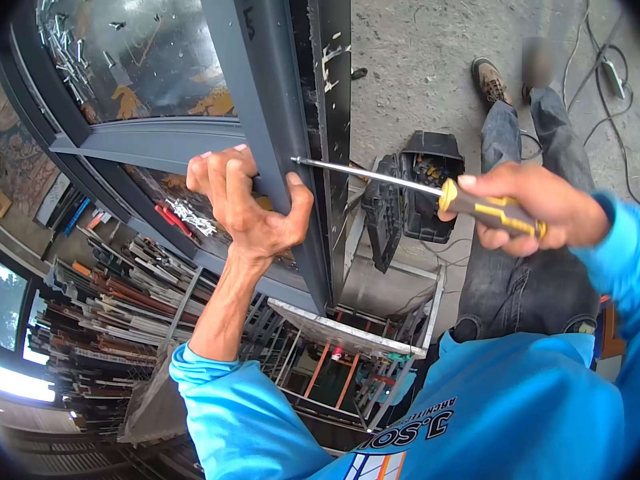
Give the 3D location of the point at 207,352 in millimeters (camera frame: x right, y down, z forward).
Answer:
(-142, 143, 265)

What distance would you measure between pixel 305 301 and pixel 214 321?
0.464 meters

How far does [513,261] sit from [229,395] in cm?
49.4

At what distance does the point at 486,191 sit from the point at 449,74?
79.7 centimetres

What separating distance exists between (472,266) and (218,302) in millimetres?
431

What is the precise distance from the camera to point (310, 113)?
0.168 metres

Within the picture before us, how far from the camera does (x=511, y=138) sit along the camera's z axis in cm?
48.8

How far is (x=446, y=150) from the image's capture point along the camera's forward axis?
0.786 metres

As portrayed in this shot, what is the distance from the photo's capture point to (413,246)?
65.97 inches

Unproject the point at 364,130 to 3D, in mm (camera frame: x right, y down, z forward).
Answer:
(202, -502, 1033)

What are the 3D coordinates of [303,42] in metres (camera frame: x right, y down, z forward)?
(-0.011, -0.122, 0.116)

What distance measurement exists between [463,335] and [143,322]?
81.83 inches

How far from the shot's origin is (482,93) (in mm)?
623

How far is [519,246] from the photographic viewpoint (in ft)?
0.497

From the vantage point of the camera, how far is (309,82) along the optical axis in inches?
5.63

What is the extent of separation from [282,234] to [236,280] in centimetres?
8.7

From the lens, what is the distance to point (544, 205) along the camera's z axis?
12.8 cm

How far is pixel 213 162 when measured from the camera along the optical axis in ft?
0.552
